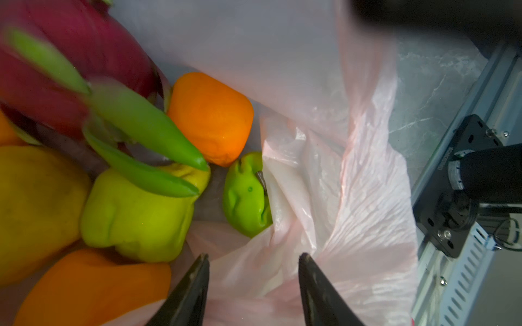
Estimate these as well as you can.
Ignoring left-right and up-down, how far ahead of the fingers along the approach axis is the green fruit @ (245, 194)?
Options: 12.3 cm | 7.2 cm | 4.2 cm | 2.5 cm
4.2 cm
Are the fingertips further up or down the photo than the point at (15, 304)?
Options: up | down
up
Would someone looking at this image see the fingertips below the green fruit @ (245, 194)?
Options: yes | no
yes
